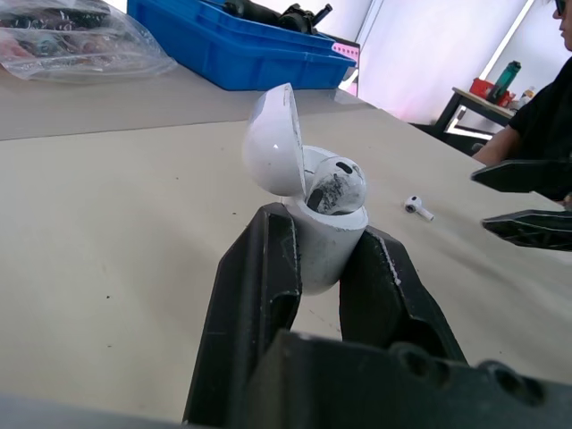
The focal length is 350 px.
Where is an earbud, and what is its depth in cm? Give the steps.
Position in the image: (338, 189)
Edge pixels: (312, 182), (366, 191)
Size in pixels = √((366 − 312)² + (191 − 182)²) = 55 px
Real size ≈ 1.2 cm
Distance from the camera = focal length × real size ÷ size in pixels = 350 × 1.2 ÷ 55 = 7.6 cm
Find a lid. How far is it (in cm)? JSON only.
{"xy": [273, 154], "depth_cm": 7.1}
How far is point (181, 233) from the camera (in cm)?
20.4
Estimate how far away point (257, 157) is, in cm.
7.2
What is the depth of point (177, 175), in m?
0.255
